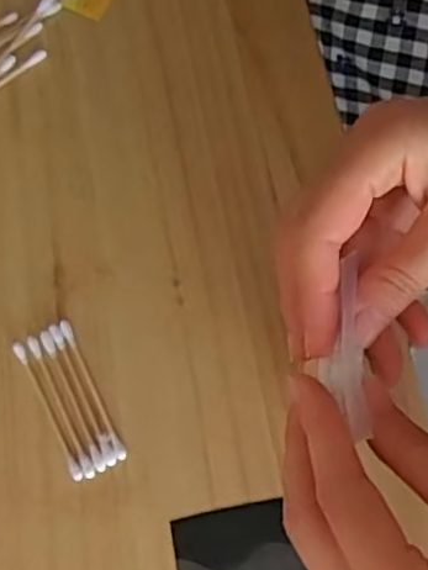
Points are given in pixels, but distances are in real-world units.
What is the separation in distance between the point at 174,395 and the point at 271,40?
7.87 inches

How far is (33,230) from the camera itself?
1.202ft

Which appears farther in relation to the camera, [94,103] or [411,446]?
[94,103]

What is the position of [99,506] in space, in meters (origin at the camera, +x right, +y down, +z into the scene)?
(-0.052, 0.100, 0.326)

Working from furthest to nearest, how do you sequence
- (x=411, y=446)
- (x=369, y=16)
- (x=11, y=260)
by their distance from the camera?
(x=369, y=16) > (x=11, y=260) > (x=411, y=446)

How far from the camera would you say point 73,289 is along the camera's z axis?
354 millimetres

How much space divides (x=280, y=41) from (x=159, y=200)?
0.368 feet

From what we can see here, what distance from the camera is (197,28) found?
1.298 ft

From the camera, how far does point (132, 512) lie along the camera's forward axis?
1.065ft

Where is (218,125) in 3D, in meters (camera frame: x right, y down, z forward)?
(0.003, -0.084, 0.380)

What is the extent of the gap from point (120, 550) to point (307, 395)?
0.130 m

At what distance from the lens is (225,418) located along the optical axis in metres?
0.335

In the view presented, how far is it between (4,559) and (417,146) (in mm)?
250

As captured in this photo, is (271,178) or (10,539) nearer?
(10,539)

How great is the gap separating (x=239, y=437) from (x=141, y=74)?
0.653 ft

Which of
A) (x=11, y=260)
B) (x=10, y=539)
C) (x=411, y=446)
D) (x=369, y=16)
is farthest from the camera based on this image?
(x=369, y=16)

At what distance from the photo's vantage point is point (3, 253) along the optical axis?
0.362 m

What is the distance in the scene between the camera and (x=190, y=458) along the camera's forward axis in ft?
1.086

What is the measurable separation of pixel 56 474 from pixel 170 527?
0.058m

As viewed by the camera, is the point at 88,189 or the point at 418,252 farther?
the point at 88,189

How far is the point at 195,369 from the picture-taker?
0.341m

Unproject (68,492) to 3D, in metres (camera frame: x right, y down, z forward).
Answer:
(-0.066, 0.095, 0.328)

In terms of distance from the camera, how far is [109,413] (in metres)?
0.336
